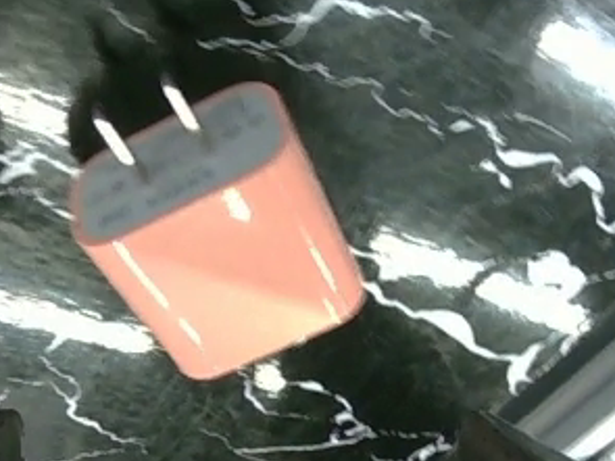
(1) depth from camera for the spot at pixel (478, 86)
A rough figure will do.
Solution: Roughly 169 mm.
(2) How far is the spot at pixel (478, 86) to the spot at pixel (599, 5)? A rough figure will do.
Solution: Somewhere around 26 mm.
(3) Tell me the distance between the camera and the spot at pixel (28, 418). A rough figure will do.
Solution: That's 198 mm.
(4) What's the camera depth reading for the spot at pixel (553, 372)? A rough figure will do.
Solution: Depth: 245 mm.
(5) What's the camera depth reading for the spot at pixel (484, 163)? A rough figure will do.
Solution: I'd say 183 mm.
